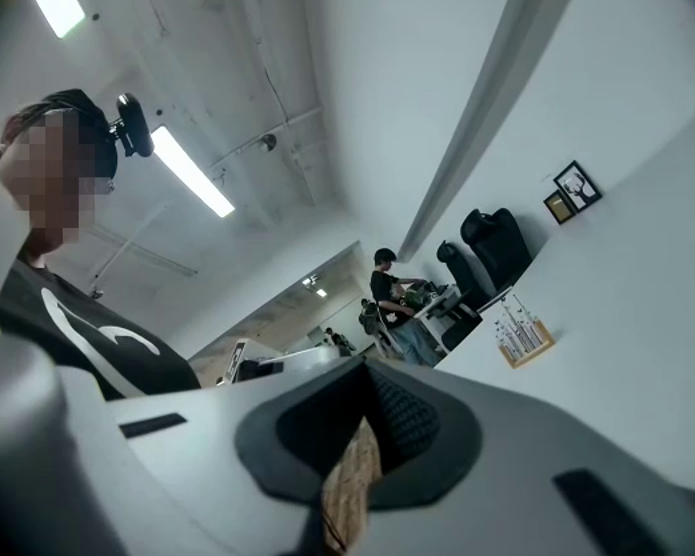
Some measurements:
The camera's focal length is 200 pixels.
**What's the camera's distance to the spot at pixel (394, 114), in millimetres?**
1009 mm

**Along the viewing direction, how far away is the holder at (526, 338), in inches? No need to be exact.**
11 in

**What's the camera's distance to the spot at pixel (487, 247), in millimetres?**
1084 mm

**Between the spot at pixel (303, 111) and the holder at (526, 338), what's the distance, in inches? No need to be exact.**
95 in

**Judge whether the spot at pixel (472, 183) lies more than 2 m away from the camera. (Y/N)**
N

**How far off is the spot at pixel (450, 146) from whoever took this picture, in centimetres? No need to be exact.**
86 cm

